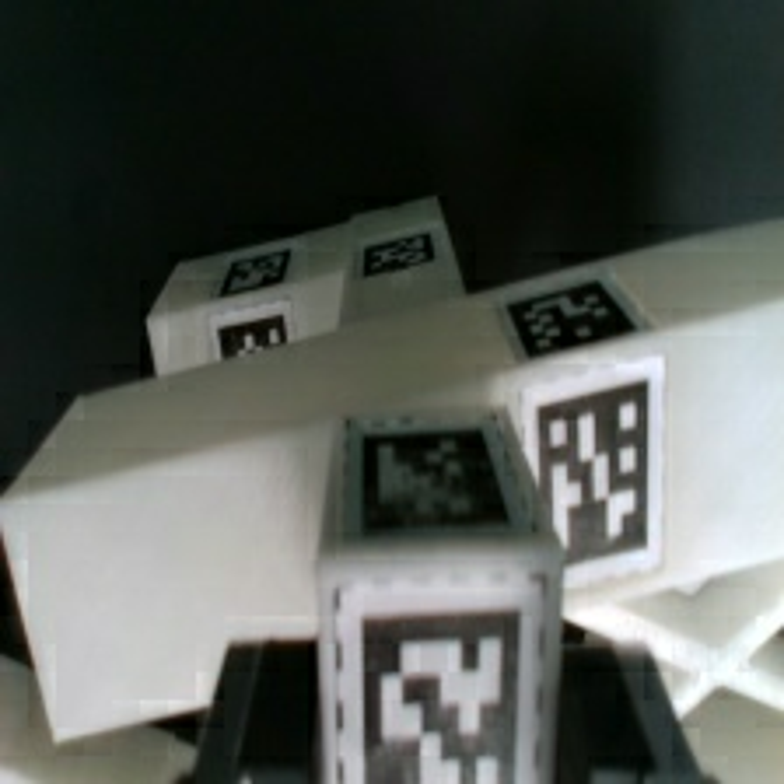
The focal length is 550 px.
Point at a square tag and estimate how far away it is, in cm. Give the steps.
Pixel: (589, 313)
Edge pixels: (516, 331), (621, 303)
Span in pixels = sqrt((621 - 516)^2 + (331 - 303)^2) = 109 px
Physical span: about 2.2 cm
Distance = focal length * physical span / span in pixels = 550 * 2.2 / 109 = 11.1 cm
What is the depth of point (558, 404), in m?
0.10
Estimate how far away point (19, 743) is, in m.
0.22
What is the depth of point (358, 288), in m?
0.15
